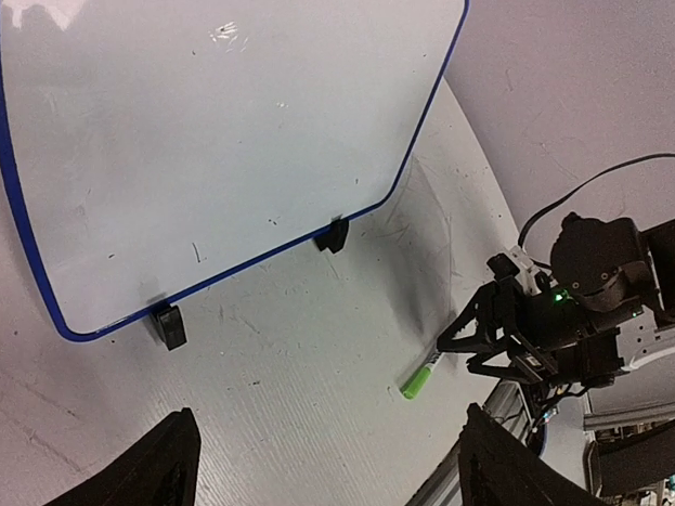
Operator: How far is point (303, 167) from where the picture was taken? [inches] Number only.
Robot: 8.8
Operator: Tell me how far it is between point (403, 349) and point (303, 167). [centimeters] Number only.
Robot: 21.4
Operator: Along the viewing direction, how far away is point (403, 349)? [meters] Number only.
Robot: 0.352
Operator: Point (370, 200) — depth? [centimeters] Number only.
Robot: 32.6
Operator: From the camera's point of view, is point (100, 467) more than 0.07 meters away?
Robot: Yes
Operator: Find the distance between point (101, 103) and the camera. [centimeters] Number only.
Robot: 10.4
